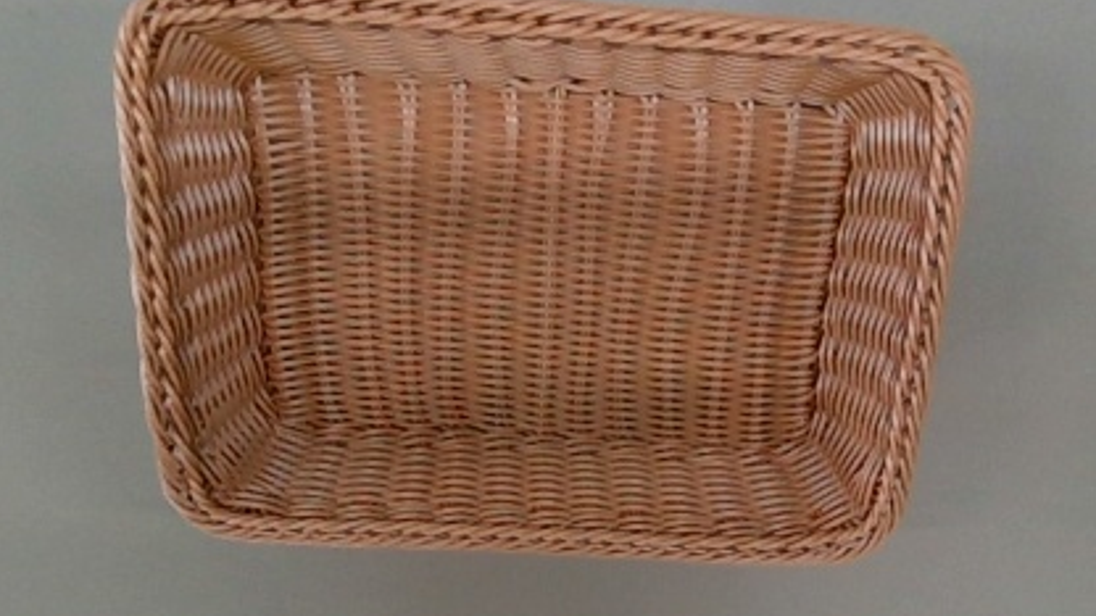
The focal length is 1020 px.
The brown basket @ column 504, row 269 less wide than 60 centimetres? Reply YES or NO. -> YES.
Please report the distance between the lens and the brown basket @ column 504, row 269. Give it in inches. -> About 19 inches.
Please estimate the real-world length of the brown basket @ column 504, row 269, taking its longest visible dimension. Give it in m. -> About 0.34 metres.
